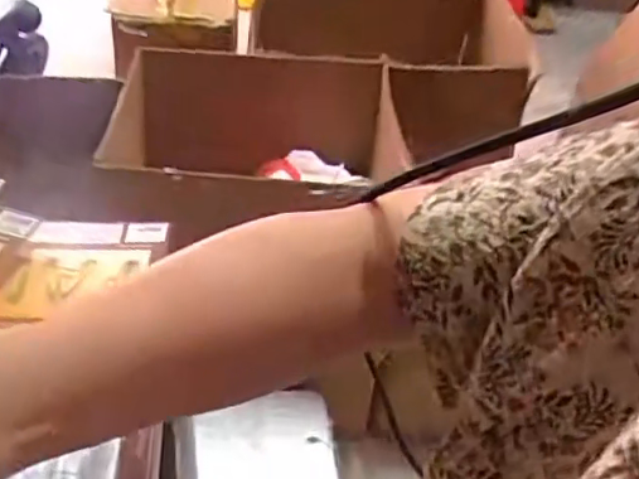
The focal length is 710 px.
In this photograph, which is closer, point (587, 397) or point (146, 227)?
point (587, 397)

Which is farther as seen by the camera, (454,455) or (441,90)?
(441,90)

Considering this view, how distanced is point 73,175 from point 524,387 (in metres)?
1.376

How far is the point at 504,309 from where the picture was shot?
293 millimetres

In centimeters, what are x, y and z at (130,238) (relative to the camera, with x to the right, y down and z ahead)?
(-15.3, -0.1, 56.0)

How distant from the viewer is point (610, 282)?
0.266 m

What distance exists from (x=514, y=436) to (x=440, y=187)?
0.113 m

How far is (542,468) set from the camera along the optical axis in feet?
0.976

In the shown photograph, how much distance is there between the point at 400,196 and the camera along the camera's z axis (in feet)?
1.132

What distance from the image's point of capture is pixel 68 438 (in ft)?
0.995

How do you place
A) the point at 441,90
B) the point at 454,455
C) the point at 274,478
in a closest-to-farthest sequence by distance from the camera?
the point at 454,455, the point at 274,478, the point at 441,90

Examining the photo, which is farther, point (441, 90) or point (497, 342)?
point (441, 90)

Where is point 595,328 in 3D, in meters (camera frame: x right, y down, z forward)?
(0.101, 0.032, 0.272)

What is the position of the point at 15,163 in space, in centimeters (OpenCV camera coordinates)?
(-64.4, -16.1, 144.7)

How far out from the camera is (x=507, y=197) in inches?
11.95

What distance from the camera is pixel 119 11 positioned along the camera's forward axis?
1.387 meters

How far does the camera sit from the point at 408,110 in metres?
1.430

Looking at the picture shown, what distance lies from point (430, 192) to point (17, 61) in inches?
66.61

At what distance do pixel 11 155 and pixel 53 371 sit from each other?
1.282m

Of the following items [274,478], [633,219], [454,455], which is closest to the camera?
[633,219]

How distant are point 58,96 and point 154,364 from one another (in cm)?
114.0

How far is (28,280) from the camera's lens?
1.697 ft

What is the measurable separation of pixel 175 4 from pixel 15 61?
43.8 centimetres
